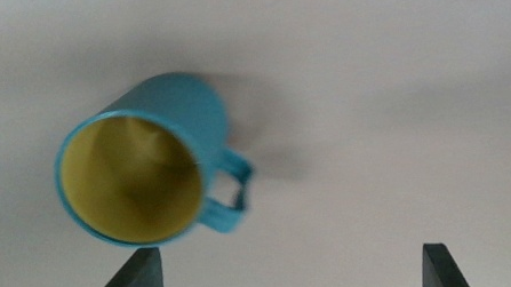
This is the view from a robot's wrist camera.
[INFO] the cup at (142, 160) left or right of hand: Left
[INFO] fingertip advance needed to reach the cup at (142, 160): 14 cm
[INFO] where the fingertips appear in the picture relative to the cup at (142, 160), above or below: Below
